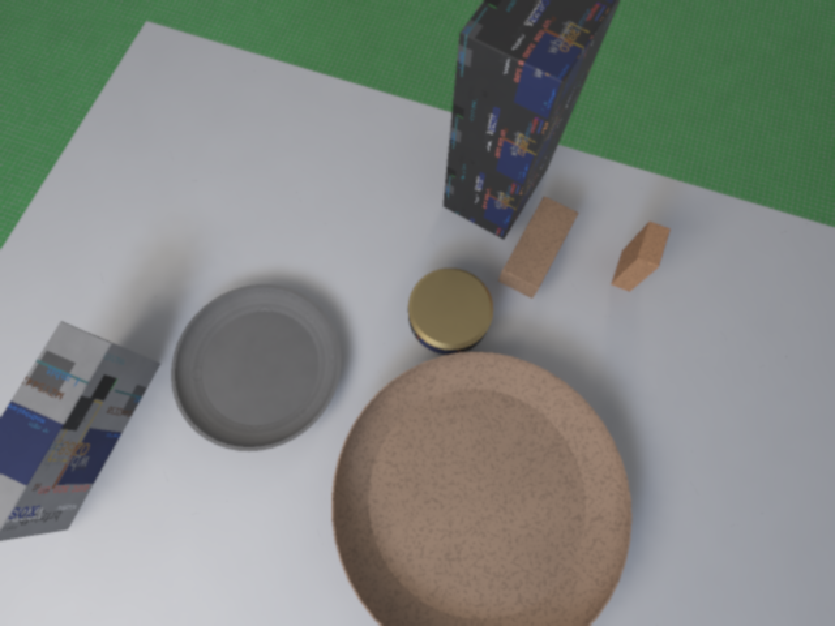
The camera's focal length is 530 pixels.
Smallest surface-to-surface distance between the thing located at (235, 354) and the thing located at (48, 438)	1.8 centimeters
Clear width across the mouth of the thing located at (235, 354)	16.0 centimeters
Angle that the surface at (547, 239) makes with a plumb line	90 deg
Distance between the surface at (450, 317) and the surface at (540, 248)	12.0 centimeters
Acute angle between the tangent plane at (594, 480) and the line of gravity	59 deg
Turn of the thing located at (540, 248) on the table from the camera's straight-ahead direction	29 deg
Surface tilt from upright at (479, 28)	90 deg
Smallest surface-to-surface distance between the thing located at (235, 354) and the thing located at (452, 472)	3.6 centimeters
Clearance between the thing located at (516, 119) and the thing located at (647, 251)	11.5 centimeters
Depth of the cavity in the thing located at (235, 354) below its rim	1.3 centimeters
